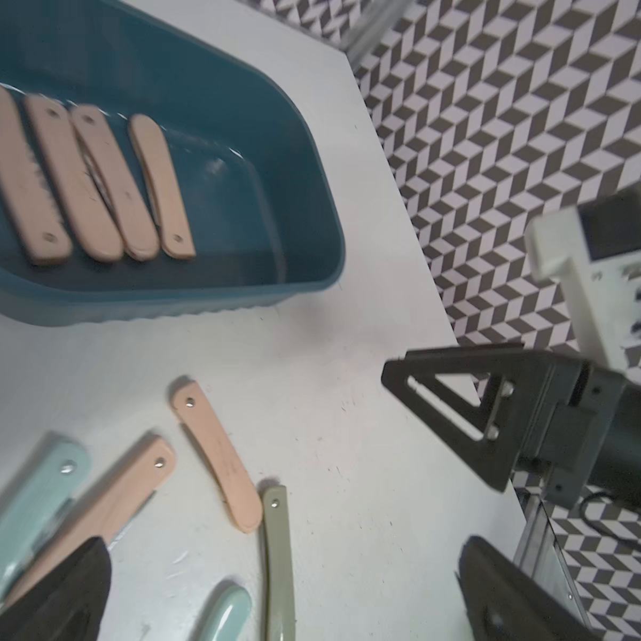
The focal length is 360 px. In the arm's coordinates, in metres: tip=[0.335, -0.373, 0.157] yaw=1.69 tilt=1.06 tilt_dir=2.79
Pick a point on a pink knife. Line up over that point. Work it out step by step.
Pink knife: at (109, 508)
Going straight down, the gripper lands at: (114, 530)
Gap right in the picture ≈ -0.005 m
Gap up in the picture ≈ 0.010 m
Picture right, in the arm's axes = (cos(yaw), sin(yaw)) = (cos(1.69), sin(1.69)) = (-0.119, 0.993)
Picture up, in the arm's axes = (-sin(yaw), cos(yaw)) = (-0.993, -0.119)
Move = gap right × picture right + gap up × picture up = -0.005 × (-0.119, 0.993) + 0.010 × (-0.993, -0.119) = (-0.009, -0.006) m
Target = tip + move = (0.335, -0.373) + (-0.009, -0.006) = (0.326, -0.379) m
Length of the move = √((-0.009)² + (-0.006)²) = 0.011 m
Lined up already (within 0.02 m)? 0.011 < 0.02, so yes
